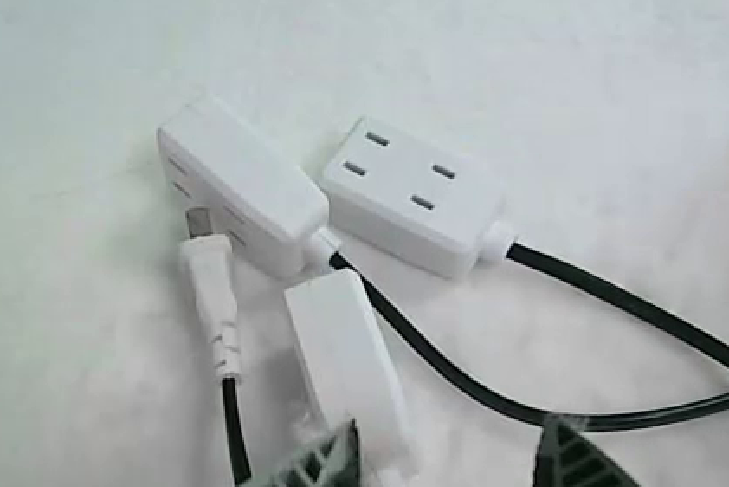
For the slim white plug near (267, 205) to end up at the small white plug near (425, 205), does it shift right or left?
right
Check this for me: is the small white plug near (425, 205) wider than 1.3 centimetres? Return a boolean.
true
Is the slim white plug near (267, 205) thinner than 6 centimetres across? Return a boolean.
true
